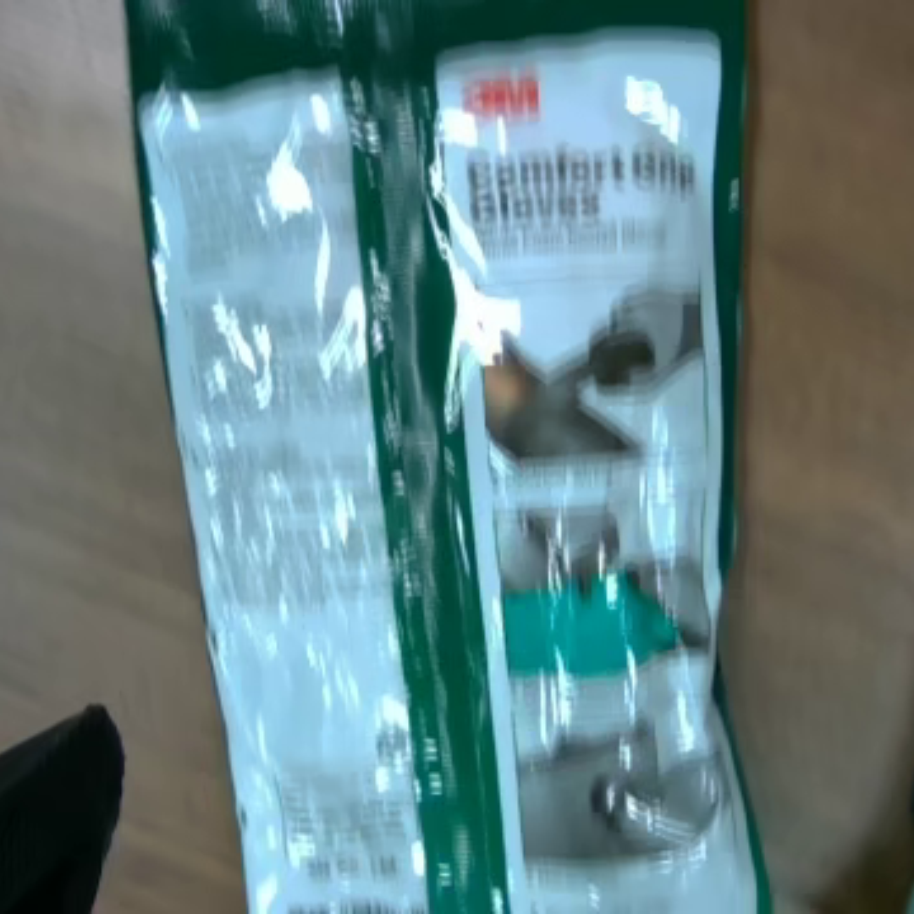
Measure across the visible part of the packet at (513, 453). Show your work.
True size ≈ 13.0 cm
Opposite edges: (183, 463), (731, 447)
Size in the image = √((731 - 183)² + (463 - 447)²) = 548 px
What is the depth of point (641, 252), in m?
0.174
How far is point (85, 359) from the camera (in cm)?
20.3
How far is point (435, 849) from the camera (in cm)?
20.8
